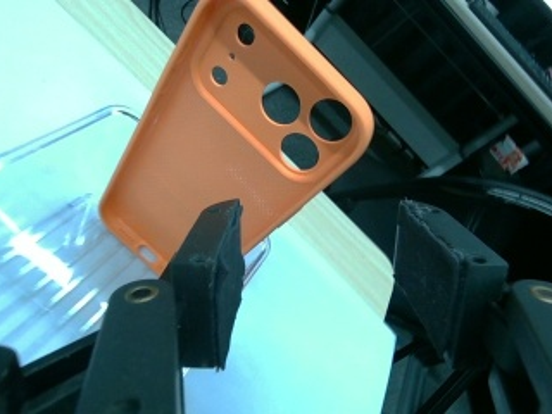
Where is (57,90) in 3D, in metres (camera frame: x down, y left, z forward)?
(-0.077, 0.144, 0.251)

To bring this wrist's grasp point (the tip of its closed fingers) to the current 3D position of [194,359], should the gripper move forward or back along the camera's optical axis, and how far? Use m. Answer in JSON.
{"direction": "back", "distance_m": 0.037}

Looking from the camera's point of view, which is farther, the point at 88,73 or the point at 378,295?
the point at 378,295

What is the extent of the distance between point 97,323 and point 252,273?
0.337 ft

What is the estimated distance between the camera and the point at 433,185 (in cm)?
48.1

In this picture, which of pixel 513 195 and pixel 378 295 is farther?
pixel 513 195

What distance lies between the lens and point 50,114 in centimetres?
23.9

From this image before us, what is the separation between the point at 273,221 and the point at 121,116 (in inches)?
6.69

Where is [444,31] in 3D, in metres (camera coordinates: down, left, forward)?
(-0.386, -0.371, 0.809)

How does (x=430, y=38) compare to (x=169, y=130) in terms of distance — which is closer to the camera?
(x=169, y=130)

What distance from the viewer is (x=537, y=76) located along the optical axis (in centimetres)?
103.7

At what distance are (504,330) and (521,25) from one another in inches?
63.54

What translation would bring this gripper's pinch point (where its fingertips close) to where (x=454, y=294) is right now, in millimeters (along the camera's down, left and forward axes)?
(11, -23, -39)

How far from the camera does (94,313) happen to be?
193 mm

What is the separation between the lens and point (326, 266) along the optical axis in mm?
311

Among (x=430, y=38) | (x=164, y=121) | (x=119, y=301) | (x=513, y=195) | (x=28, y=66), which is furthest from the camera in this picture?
(x=430, y=38)

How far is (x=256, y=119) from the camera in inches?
5.73

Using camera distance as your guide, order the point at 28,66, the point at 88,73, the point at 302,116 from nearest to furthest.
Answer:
the point at 302,116
the point at 28,66
the point at 88,73

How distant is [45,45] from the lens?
0.866 ft

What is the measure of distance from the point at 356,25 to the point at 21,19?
1.45 m

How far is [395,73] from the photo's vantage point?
1611 mm

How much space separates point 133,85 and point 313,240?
19.2cm

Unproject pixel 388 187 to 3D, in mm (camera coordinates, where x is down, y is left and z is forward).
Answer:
(-29, -164, 539)

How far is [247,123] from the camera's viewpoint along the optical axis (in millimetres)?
148

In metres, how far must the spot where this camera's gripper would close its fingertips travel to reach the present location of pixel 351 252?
0.26

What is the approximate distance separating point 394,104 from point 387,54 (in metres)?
0.22

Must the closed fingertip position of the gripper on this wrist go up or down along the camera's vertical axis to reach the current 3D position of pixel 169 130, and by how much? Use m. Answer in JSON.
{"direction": "up", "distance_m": 0.039}
